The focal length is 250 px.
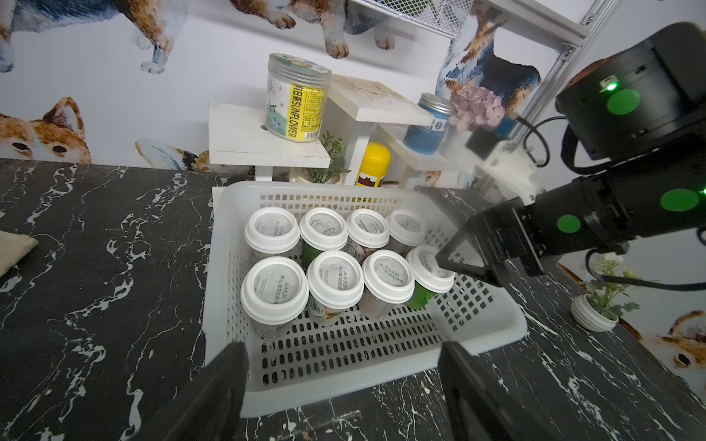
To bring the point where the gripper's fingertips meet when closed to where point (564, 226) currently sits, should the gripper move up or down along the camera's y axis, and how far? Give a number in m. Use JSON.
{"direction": "up", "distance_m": 0.040}

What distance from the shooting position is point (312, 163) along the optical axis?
33.3 cm

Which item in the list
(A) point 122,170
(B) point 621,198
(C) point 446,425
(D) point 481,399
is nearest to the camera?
(D) point 481,399

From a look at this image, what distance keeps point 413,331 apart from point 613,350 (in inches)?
15.91

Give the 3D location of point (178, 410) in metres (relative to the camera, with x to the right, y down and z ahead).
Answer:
(-0.042, 0.046, 0.063)

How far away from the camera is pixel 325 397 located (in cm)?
18.4

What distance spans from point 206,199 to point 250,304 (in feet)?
0.95

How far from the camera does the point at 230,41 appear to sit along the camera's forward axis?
1.365ft

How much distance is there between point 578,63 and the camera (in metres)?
0.59

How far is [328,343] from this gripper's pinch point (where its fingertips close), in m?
0.24

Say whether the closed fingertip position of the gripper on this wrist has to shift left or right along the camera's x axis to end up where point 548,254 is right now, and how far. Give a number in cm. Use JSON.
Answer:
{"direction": "right", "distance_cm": 19.2}

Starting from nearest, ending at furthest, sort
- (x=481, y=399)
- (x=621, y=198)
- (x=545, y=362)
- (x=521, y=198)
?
1. (x=481, y=399)
2. (x=621, y=198)
3. (x=521, y=198)
4. (x=545, y=362)

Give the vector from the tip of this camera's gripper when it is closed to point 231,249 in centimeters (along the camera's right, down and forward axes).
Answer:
(-12.5, -1.5, 17.6)

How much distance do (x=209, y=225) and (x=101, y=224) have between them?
139 millimetres

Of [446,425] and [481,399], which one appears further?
[446,425]

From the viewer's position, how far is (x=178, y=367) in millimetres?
259

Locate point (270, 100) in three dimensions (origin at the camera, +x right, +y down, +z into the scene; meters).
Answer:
(-0.101, -0.144, 0.332)

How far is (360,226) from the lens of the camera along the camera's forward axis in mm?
382

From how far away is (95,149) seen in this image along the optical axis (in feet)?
1.48

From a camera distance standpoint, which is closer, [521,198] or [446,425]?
[521,198]

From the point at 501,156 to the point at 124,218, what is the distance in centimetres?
51.6

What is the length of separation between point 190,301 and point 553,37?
892 mm

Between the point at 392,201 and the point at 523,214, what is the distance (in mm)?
217

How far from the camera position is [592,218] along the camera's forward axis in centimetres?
21.1

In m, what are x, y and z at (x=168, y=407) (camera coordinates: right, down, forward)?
(-0.046, 0.047, 0.064)

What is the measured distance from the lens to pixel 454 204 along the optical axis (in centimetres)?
70.1
